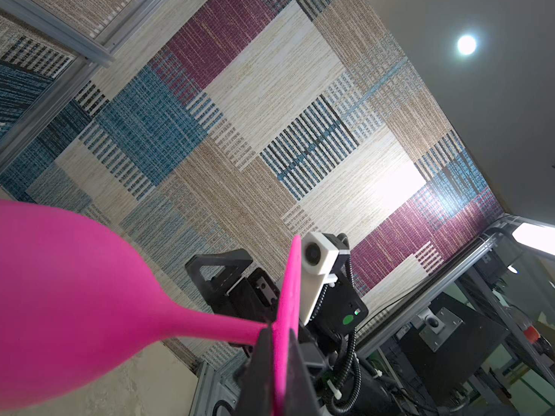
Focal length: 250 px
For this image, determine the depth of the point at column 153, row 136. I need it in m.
0.642 m
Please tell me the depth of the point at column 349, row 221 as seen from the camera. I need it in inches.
27.8 in
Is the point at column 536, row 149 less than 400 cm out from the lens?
yes
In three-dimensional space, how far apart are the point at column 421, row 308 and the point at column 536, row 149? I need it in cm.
186.3 cm
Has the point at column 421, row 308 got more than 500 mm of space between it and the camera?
yes
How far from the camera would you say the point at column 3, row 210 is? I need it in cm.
10.7 cm
